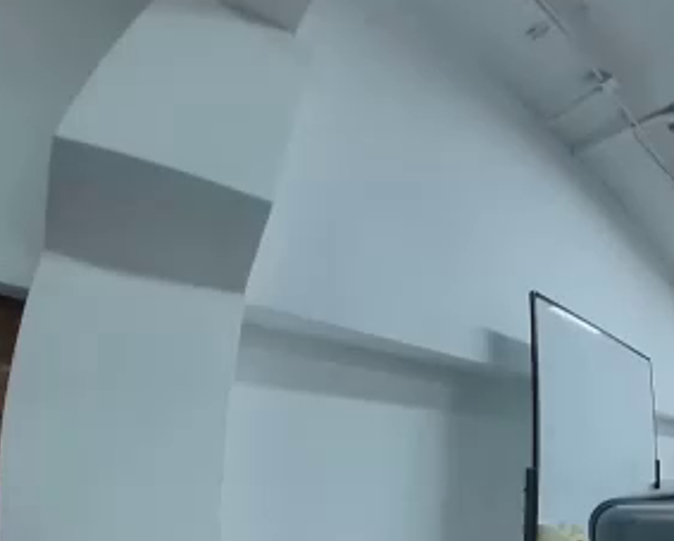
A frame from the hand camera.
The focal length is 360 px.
Estimate the camera's range to pixel 410,468.

957 millimetres.

How far does the camera sit from pixel 387,442?

962 millimetres.

How much distance separates the camera from the whiteboard at 594,427?

1013 millimetres.

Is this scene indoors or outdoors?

Indoors

Tell me how far into the scene pixel 510,434 sits, measured from the camera.

1171 millimetres.

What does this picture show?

A tilted view of pale walls with a stepped pillar, a dark-framed upright panel at the right, and pipes along the ceiling.

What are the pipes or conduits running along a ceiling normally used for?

Carrying wiring or water

